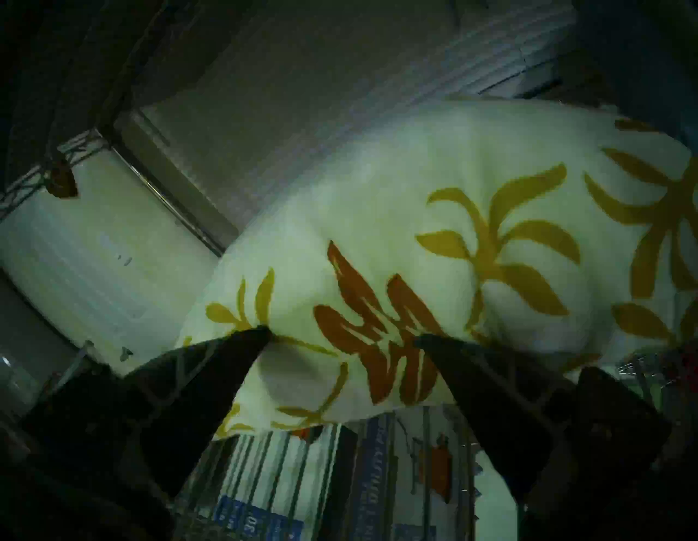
**How far from the surface at [467, 66] is the surface at [381, 289], in cm?**
45.0

**I need to know: is the surface at [240, 51] nearer the camera than the surface at [91, 353] is? Return a boolean.**
True

**How far from the camera would you say the surface at [279, 80] is, in cm?**
43.0

**Give me the range from the camera to the surface at [187, 19]. I need it in cm.**
26.5

**What is the range offset of the surface at [467, 66] behind the surface at [381, 289], in cm?**
26.6

